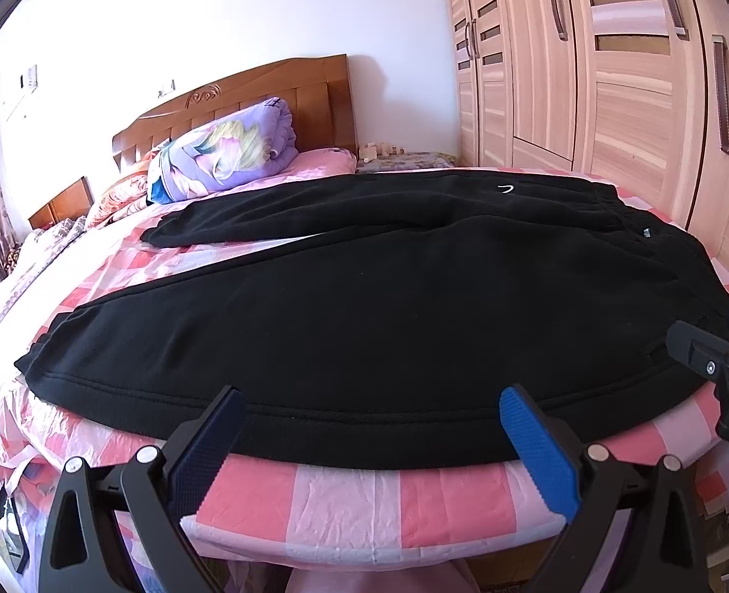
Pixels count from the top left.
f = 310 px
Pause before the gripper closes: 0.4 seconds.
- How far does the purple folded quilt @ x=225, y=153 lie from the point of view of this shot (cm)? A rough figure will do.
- Roughly 109cm.
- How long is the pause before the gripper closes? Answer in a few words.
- 0.4 seconds
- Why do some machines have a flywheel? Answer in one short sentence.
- A flywheel stores rotational energy and helps keep the machine's speed steady.
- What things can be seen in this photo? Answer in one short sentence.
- There is a black garment on a bed with a pink checked cover, a purple bundle of bedding, a wooden headboard, a light wood wardrobe and two gripper fingers.
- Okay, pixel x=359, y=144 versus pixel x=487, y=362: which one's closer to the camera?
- Pixel x=487, y=362.
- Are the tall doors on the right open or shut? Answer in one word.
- Shut
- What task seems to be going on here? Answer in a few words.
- Folding or laying out clothing
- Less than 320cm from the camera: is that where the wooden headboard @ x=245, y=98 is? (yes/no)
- Yes.
